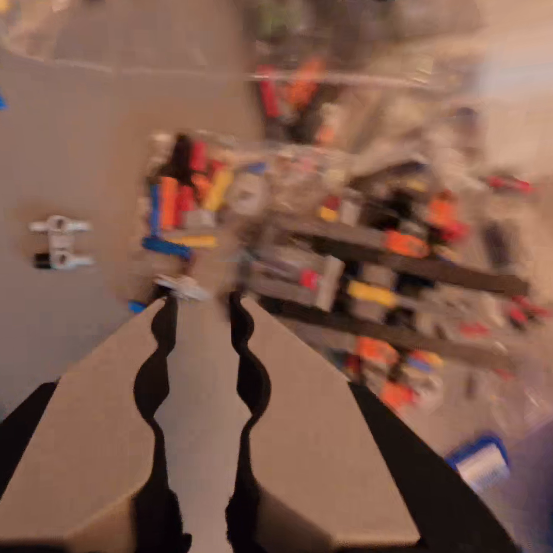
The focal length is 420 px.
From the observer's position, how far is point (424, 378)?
0.228 metres

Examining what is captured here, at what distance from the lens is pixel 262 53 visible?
0.724ft

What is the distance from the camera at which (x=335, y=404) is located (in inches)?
3.49

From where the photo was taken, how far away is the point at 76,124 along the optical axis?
19.5 centimetres

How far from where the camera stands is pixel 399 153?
0.723 feet

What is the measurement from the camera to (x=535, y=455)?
248 mm

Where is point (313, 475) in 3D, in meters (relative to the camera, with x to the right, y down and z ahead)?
(0.006, 0.035, 0.070)

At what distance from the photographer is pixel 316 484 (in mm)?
69

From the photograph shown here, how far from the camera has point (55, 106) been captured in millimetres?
193

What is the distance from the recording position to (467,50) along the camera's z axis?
0.697 ft
